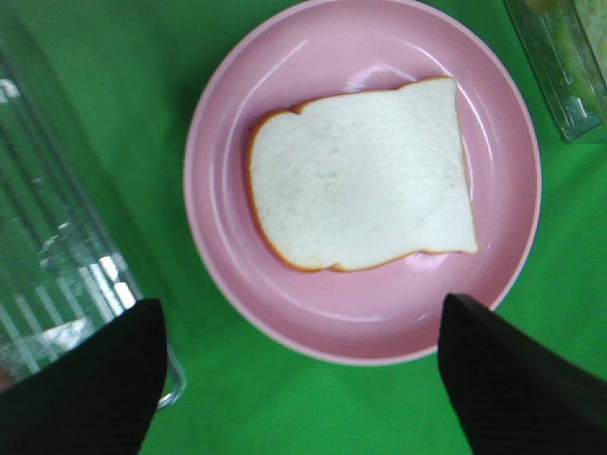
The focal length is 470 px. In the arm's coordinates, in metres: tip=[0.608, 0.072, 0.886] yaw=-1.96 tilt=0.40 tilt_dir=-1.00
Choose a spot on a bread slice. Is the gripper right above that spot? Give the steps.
Bread slice: pixel (357, 175)
Where the gripper would land: (235, 254)
Gap right in the image ≈ 0.066 m
Gap up in the image ≈ 0.044 m
Image right, in the arm's axes = (cos(yaw), sin(yaw)) = (cos(-1.96), sin(-1.96)) = (-0.379, -0.925)
Image up, in the arm's axes = (-sin(yaw), cos(yaw)) = (0.925, -0.379)
Move = gap right * image right + gap up * image up = 0.066 * (-0.379, -0.925) + 0.044 * (0.925, -0.379) = (0.016, -0.078) m
New position = tip + move = (0.608, 0.072) + (0.016, -0.078) = (0.624, -0.006) m
Distance to move = sqrt(0.016^2 + (-0.078)^2) = 0.080 m
Lined up (within 0.02 m)? 0.080 >= 0.02, so no
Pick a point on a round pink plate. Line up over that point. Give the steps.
Round pink plate: pixel (376, 317)
Where the gripper would land: (235, 254)
Gap right in the image ≈ 0.086 m
Gap up in the image ≈ -0.040 m
Image right, in the arm's axes = (cos(yaw), sin(yaw)) = (cos(-1.96), sin(-1.96)) = (-0.379, -0.925)
Image up, in the arm's axes = (-sin(yaw), cos(yaw)) = (0.925, -0.379)
Move = gap right * image right + gap up * image up = 0.086 * (-0.379, -0.925) + (-0.040) * (0.925, -0.379) = (-0.070, -0.064) m
New position = tip + move = (0.608, 0.072) + (-0.070, -0.064) = (0.538, 0.008) m
Distance to move = sqrt((-0.070)^2 + (-0.064)^2) = 0.095 m
Lined up already (within 0.02 m)? 0.095 >= 0.02, so no
